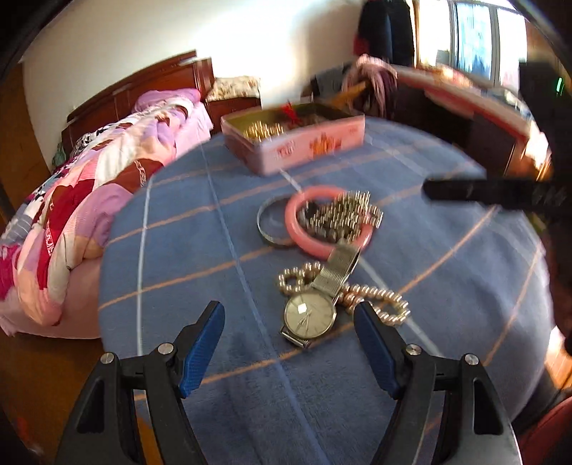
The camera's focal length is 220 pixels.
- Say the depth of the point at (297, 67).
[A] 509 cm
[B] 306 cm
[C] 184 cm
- [C] 184 cm
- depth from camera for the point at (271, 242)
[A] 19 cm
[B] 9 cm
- [A] 19 cm
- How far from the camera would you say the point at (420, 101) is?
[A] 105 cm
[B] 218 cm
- [A] 105 cm
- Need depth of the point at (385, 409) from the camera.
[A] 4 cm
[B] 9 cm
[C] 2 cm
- [B] 9 cm
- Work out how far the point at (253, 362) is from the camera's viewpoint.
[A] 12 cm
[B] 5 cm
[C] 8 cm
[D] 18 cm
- [A] 12 cm
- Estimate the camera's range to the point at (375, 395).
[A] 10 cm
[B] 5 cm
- [A] 10 cm
